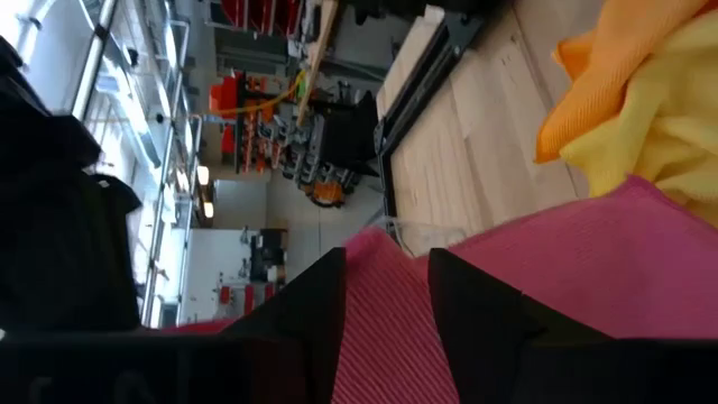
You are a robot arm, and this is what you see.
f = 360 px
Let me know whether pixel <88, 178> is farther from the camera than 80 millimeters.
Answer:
yep
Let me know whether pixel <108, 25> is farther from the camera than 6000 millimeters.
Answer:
nope
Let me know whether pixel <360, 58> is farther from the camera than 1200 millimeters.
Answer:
yep
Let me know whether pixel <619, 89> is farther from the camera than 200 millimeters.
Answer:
yep
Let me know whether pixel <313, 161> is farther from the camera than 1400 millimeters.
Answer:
yep
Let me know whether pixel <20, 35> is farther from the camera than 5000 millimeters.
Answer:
nope
